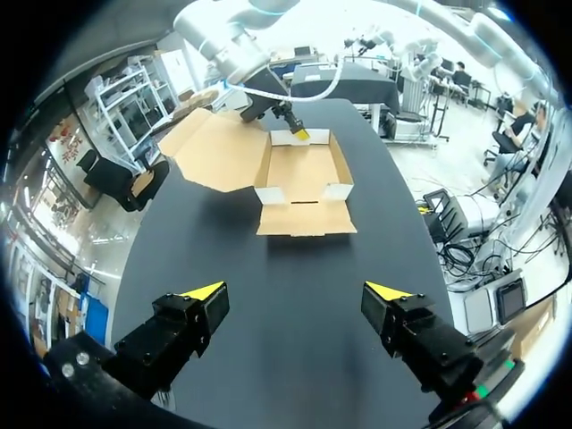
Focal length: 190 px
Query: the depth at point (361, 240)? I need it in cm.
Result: 29.0 cm or so.
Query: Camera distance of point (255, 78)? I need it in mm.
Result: 277 mm or so.
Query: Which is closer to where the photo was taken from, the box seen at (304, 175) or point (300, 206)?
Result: Point (300, 206) is the nearer one.
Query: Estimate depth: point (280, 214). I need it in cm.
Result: Its depth is about 28.9 cm.
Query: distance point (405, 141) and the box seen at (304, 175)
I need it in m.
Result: About 1.651 m.
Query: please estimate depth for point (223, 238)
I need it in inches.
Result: Roughly 13.4 in.
